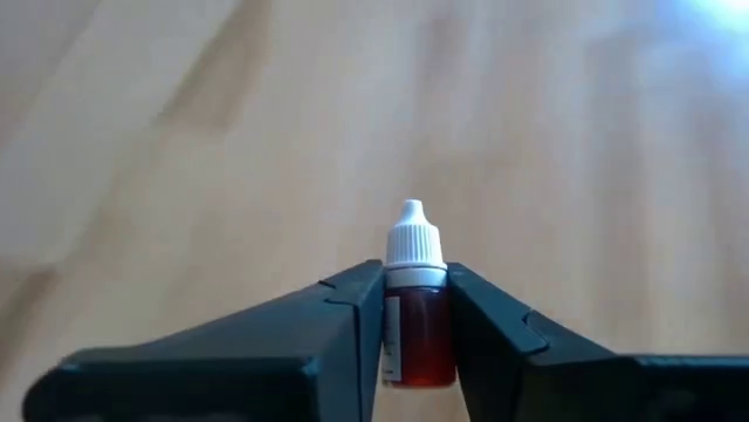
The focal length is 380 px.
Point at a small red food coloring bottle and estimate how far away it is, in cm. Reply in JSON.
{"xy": [419, 361], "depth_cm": 8.6}
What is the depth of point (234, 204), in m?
0.149
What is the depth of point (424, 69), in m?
0.182
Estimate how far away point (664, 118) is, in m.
0.190
